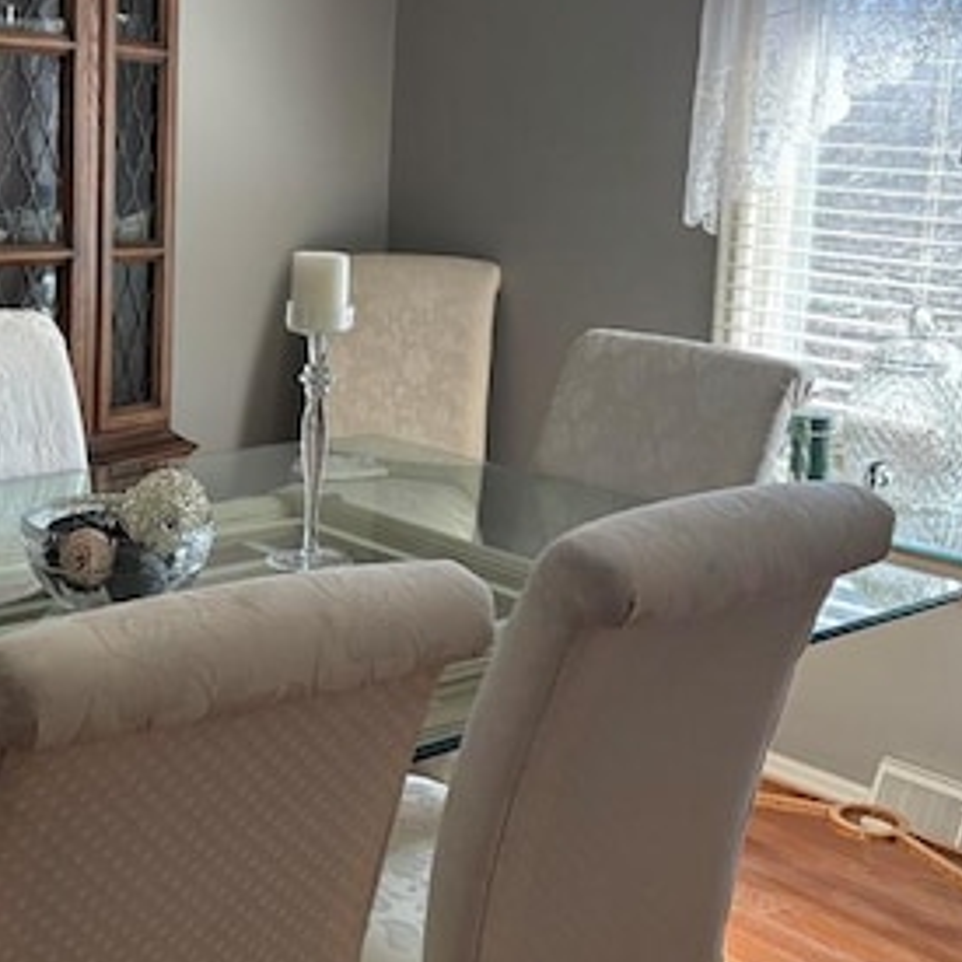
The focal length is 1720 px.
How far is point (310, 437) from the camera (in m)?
2.328
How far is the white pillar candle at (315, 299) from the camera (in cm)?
227.3
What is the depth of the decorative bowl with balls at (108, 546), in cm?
203.7
